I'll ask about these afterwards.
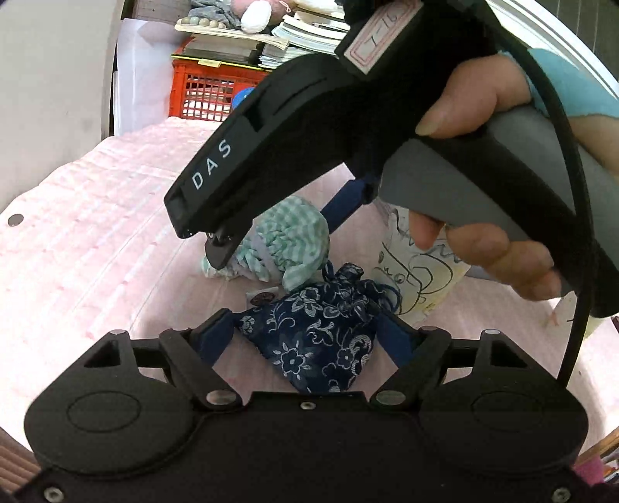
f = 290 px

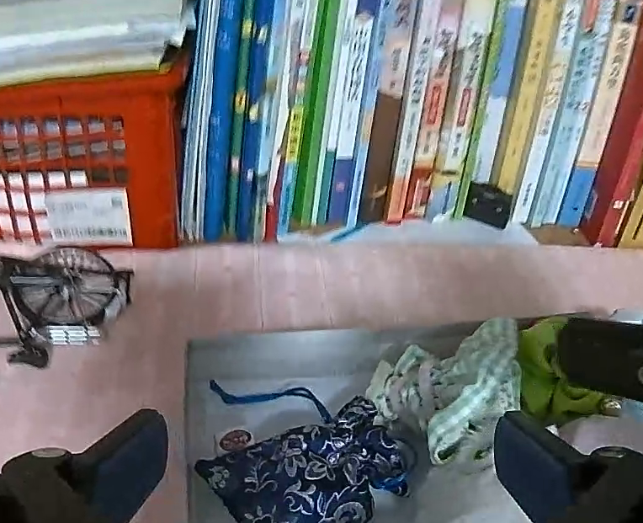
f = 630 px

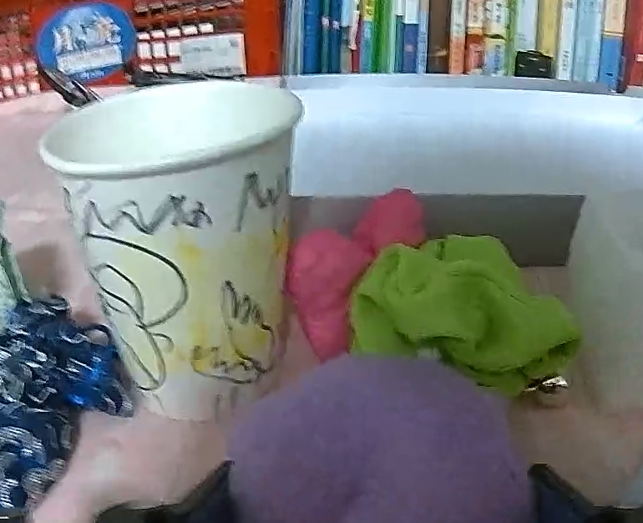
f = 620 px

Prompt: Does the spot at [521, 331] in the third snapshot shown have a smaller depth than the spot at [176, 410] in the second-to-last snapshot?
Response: Yes.

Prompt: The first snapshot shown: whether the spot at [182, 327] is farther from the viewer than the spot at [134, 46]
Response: No.

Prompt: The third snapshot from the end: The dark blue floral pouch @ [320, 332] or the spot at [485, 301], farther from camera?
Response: spot at [485, 301]

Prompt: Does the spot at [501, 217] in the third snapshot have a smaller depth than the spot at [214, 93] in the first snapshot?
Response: Yes.

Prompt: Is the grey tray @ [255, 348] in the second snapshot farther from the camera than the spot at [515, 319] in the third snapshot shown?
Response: Yes.

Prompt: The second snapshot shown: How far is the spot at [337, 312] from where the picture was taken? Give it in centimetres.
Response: 41.0

